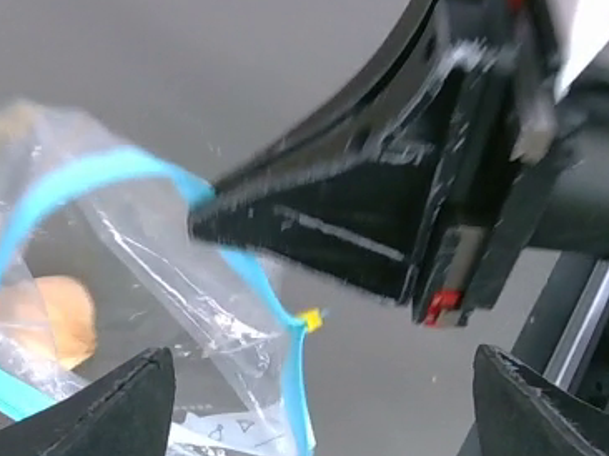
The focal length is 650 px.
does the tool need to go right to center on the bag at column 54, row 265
nope
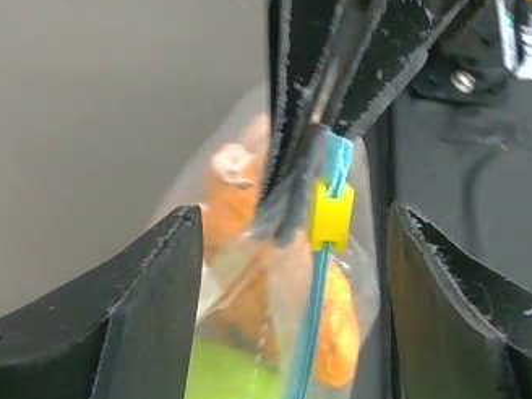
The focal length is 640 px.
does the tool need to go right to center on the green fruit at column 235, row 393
nope
